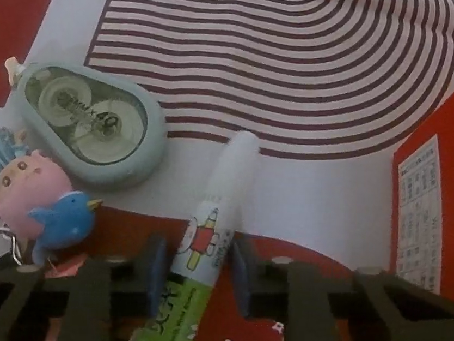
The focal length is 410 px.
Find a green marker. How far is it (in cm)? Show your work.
Position in the image: (201, 252)
Edge pixels: (182, 238), (224, 258)
Apparent size = √((224 − 182)² + (258 − 238)²) = 47 px
Physical size ≈ 1.5 cm
Distance from the camera = focal length × physical size ÷ apparent size = 410 × 1.5 ÷ 47 = 13.1 cm
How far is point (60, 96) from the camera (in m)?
0.184
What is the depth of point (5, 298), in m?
0.080
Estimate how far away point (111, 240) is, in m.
0.170
